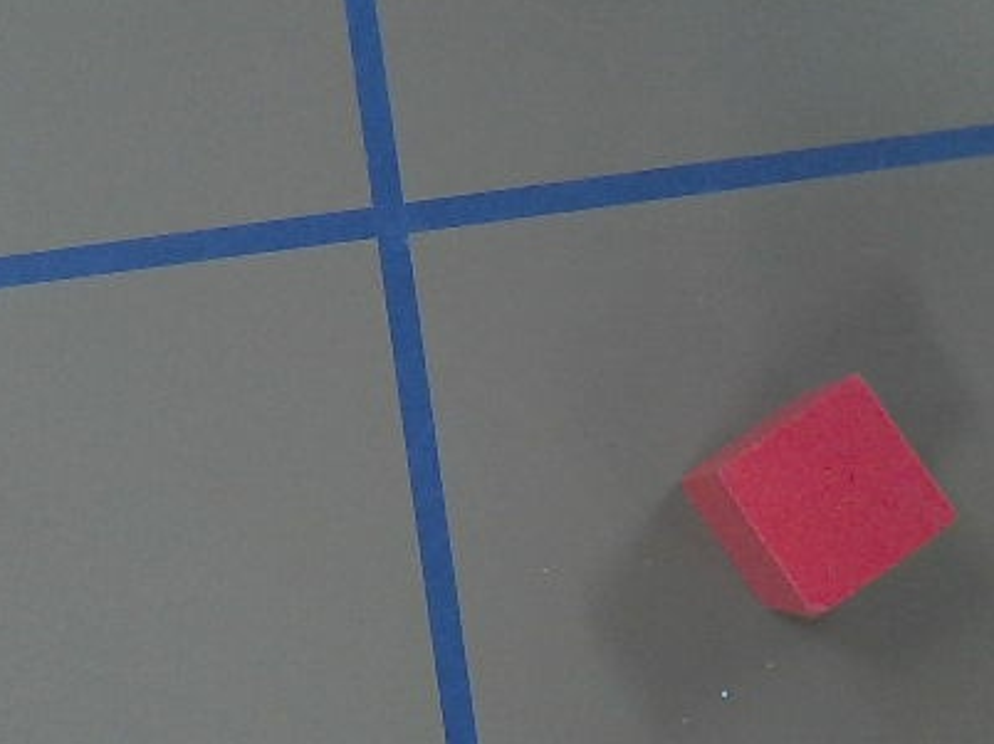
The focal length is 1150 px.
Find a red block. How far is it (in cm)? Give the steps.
Location: (817, 500)
Endpoints: (767, 422), (874, 579)
Apparent size = √((874 - 767)² + (579 - 422)²) = 190 px
Actual size ≈ 5.2 cm
Distance = focal length × actual size / apparent size = 1150 × 5.2 / 190 = 31.5 cm
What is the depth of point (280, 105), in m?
0.37
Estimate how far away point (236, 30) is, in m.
0.37
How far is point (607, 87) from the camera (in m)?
0.37
